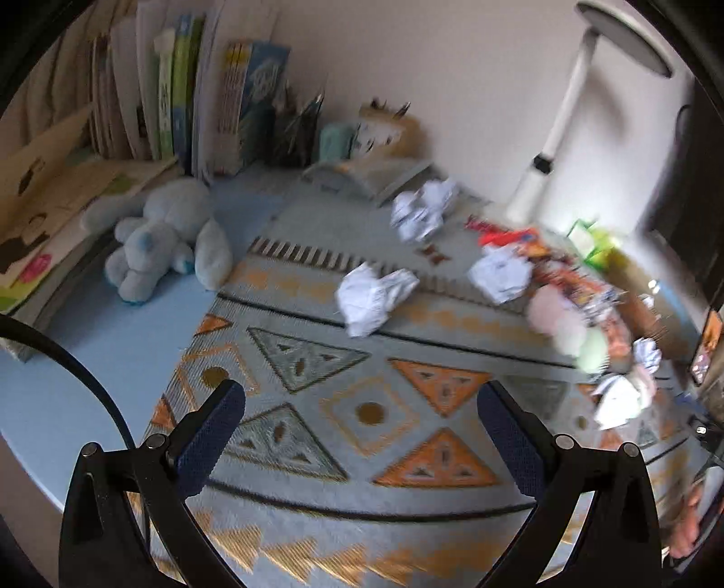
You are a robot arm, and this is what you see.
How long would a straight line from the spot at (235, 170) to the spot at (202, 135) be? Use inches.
3.6

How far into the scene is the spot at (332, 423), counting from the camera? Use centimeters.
15.0

